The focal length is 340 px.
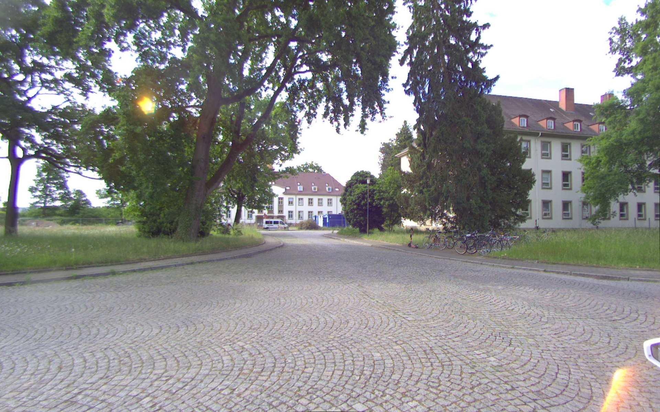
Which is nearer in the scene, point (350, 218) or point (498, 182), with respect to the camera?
point (498, 182)

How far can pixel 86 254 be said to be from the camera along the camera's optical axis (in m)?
11.8

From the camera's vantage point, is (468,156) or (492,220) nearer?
(468,156)

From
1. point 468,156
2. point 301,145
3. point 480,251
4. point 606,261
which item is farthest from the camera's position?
point 301,145

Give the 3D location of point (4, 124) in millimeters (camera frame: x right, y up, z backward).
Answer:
(-18929, 4697, -19546)

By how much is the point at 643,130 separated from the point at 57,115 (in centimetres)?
4361

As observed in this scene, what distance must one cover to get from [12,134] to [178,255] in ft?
55.7

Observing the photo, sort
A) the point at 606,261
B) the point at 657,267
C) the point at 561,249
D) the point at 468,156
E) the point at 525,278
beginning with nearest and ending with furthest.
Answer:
1. the point at 525,278
2. the point at 657,267
3. the point at 606,261
4. the point at 561,249
5. the point at 468,156

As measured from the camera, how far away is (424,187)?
26269 mm

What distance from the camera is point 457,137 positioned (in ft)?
86.7

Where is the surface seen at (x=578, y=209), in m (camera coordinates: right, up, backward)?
(30.58, -0.10, -42.11)

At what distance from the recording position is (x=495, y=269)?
10.4 meters

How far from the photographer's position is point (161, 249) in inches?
570

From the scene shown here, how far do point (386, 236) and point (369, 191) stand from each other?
824cm

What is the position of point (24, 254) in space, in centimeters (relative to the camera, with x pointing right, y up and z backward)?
(-982, -143, -1078)

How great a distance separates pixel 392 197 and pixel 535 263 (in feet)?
73.1

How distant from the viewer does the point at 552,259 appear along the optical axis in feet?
42.5

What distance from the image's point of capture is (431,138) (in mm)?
25516

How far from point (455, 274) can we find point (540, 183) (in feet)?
135

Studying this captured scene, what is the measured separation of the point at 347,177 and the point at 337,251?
21.6 metres

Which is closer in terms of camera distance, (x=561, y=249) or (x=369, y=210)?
(x=561, y=249)

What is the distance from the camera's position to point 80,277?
31.6 ft

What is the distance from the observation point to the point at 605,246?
13324 millimetres
